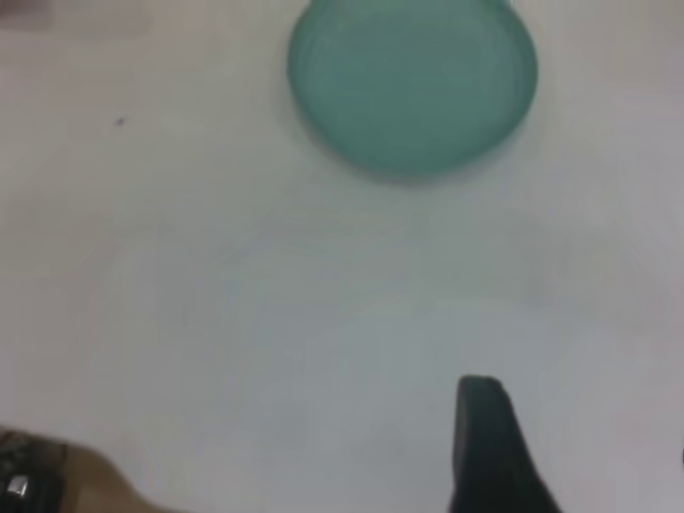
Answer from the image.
1. What's the range from the camera to the spot at pixel <124, 321>?
About 0.481 m.
2. Let me check the distance from the spot at pixel <222, 214> to the spot at pixel <405, 384>.
They're about 0.193 m apart.
3. How far does the spot at pixel <374, 98> lie from the point of view of this shot?
That's 0.544 m.
4. Say which is nearer to the lens: the spot at pixel <405, 384> or the spot at pixel <500, 105>.
The closer one is the spot at pixel <405, 384>.
5. What is the Euclidean distance between the spot at pixel <124, 321> and the spot at pixel <374, 98>?
approx 0.268 m
6. I'd like to know which is nearer the camera: the spot at pixel <222, 214> or the spot at pixel <307, 459>.
The closer one is the spot at pixel <307, 459>.
7. So how far away from us is the spot at pixel <151, 437> in this picture?
The spot at pixel <151, 437> sits about 0.450 m away.
8. What is the true 3D distance from the spot at pixel <307, 459> to the spot at pixel <500, 105>?
Around 0.321 m.
